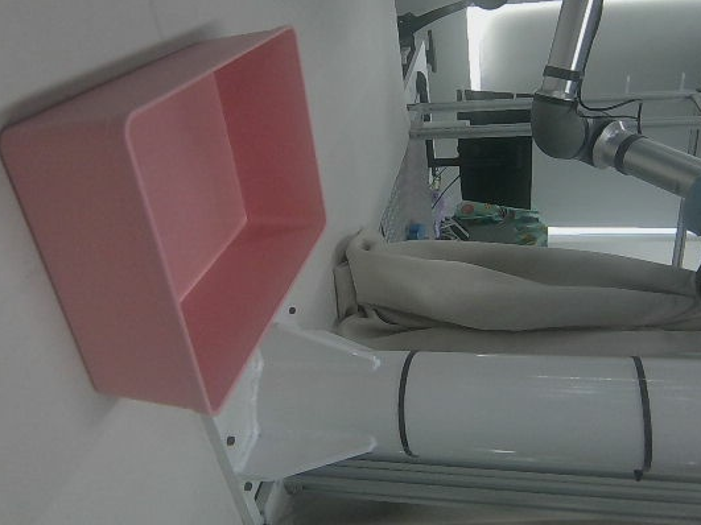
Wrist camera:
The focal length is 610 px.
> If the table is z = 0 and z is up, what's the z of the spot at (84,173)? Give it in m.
0.062 meters
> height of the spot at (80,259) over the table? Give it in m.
0.035 meters
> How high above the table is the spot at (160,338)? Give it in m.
0.078 meters
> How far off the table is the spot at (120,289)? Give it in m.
0.060 meters
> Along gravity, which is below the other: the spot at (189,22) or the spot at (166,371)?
The spot at (189,22)
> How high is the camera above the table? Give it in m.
0.329 meters
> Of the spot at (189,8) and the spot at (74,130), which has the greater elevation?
The spot at (74,130)
